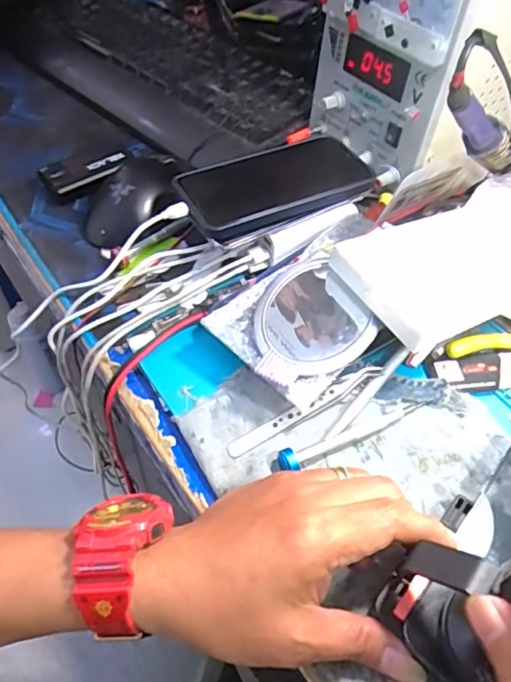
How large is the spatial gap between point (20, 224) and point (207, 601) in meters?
0.376

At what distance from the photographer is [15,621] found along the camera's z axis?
0.268 metres

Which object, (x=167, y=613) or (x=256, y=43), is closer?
(x=167, y=613)

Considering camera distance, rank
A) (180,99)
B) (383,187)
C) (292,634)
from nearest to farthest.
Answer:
(292,634) → (383,187) → (180,99)

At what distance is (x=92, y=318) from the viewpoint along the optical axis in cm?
41.7

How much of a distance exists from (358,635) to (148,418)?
0.190 metres

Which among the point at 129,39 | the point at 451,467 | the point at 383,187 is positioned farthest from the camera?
the point at 129,39

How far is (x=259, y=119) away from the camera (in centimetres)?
55.5

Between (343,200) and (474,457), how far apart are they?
0.230 meters

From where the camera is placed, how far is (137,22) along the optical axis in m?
0.708

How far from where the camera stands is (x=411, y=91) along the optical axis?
427mm

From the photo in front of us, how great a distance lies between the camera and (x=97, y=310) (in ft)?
1.366

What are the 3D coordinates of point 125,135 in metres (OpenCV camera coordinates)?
(-0.139, -0.220, 0.566)

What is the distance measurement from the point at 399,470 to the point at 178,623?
6.35 inches

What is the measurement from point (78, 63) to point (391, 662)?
711 mm

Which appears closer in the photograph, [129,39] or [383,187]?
[383,187]

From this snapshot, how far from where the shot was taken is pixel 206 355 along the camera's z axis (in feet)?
1.274

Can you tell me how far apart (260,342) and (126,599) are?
0.560 ft

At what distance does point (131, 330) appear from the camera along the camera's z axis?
40.1cm

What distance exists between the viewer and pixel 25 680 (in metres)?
0.439

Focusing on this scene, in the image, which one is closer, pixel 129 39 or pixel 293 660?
pixel 293 660

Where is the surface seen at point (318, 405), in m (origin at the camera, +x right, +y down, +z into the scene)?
(0.043, 0.043, 0.351)

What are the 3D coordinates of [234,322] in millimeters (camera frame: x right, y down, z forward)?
(-14, -13, 363)
